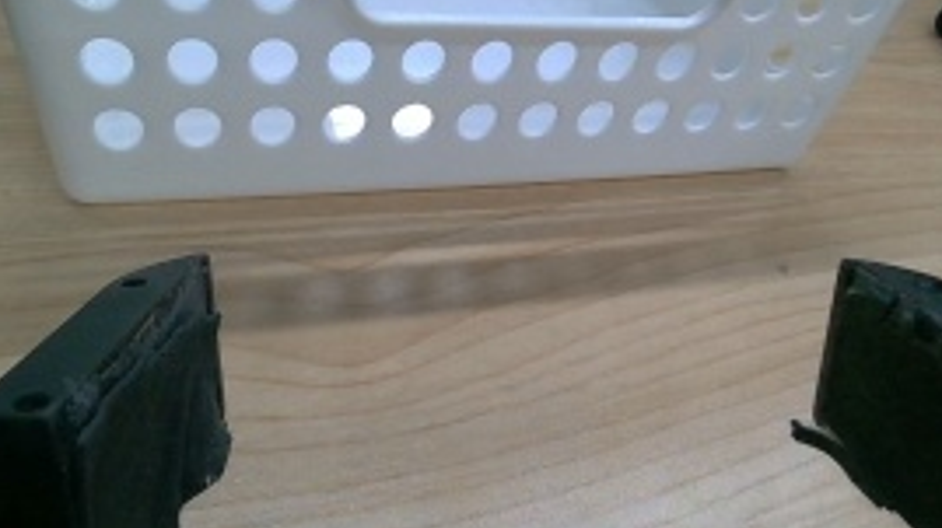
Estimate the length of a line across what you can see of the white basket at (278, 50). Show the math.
Actual size: about 18.9 cm
Edges: (15, 34), (880, 34)
Size in the image = 880 - 15 = 865 px
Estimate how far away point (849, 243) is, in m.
0.201
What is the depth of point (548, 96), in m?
0.172
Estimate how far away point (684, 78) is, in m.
0.179
